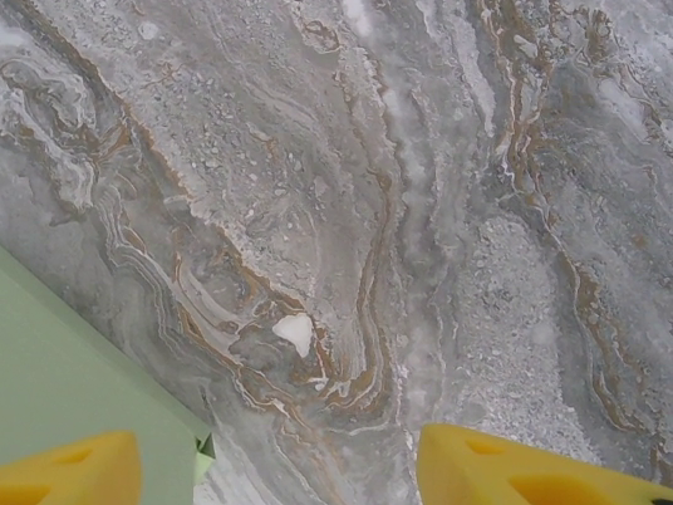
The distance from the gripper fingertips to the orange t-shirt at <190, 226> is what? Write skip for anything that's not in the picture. skip
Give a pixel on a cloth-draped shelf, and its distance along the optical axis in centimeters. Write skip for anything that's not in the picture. skip
